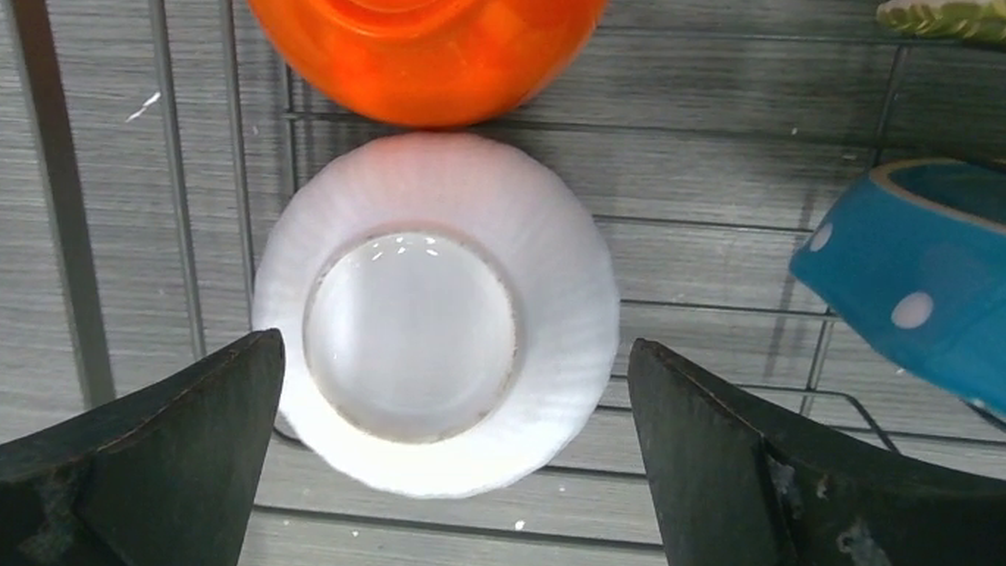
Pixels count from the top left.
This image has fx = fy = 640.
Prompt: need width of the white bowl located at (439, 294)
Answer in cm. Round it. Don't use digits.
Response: ten centimetres

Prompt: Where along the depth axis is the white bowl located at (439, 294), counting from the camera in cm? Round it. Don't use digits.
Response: sixteen centimetres

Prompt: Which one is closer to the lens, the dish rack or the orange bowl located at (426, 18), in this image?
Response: the orange bowl

